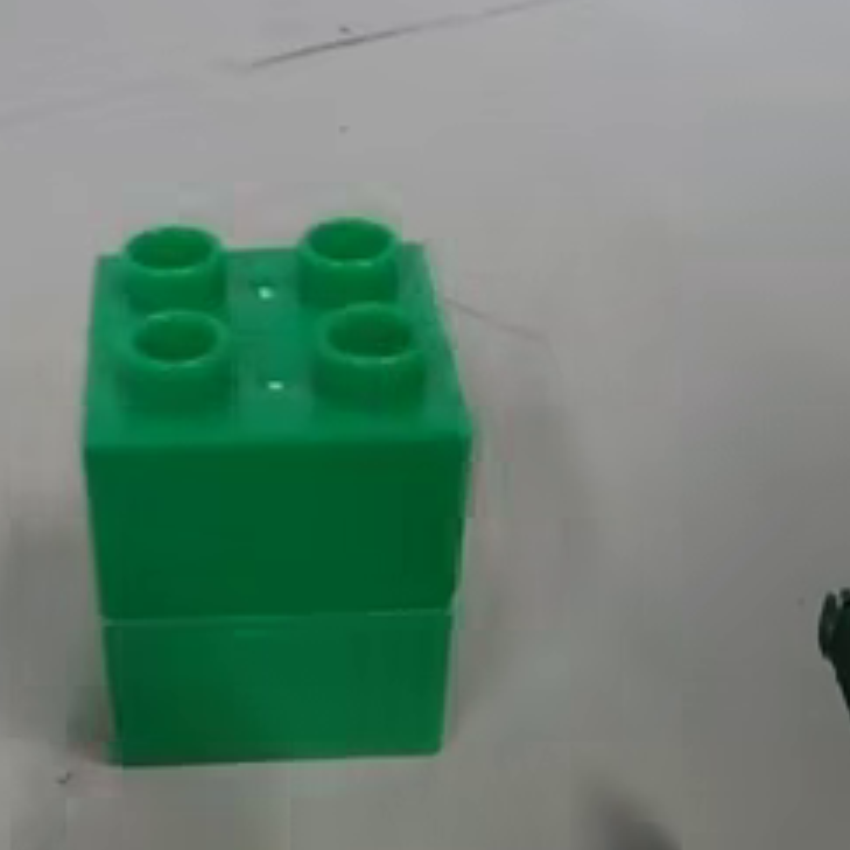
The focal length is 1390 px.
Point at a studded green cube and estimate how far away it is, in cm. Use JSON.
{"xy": [271, 491], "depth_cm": 11.0}
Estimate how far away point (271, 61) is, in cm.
25.2
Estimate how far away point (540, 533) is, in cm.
15.8
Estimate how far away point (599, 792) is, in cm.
13.0
